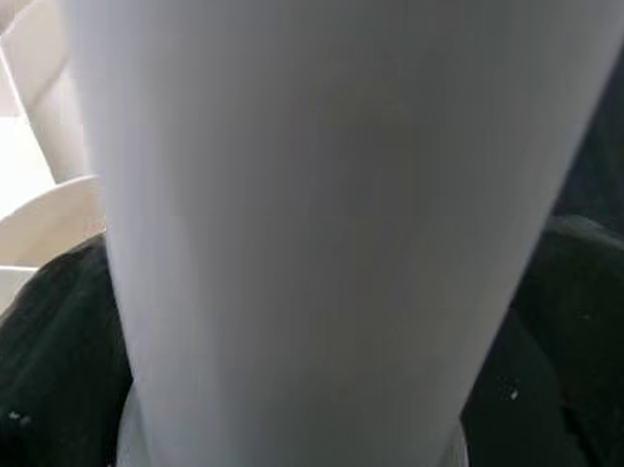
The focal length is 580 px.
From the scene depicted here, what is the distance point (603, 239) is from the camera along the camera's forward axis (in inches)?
3.03

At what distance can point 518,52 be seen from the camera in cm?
4.4

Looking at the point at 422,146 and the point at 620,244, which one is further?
the point at 620,244

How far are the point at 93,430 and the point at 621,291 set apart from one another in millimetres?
62

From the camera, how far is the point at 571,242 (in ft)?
0.259

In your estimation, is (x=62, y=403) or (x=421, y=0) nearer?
(x=421, y=0)

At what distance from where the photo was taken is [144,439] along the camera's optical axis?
2.77 inches

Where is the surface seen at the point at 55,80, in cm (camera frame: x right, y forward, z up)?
(-11.2, 24.2, 6.6)

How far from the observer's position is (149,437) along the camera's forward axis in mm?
69

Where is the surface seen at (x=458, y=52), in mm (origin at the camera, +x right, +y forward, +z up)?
(11, 42, 13)

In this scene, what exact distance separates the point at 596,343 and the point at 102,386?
2.30 inches

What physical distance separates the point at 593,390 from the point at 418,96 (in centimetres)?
4.8

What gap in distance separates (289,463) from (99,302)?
29 mm

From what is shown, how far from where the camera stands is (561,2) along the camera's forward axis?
0.141ft

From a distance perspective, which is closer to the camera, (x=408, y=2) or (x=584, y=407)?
(x=408, y=2)

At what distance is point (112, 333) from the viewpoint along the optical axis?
6.9 cm

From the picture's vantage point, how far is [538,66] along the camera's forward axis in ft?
0.149

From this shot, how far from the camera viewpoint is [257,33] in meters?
0.041

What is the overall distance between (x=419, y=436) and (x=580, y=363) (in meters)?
0.025

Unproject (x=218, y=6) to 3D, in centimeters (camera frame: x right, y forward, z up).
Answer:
(-0.7, 4.0, 1.6)
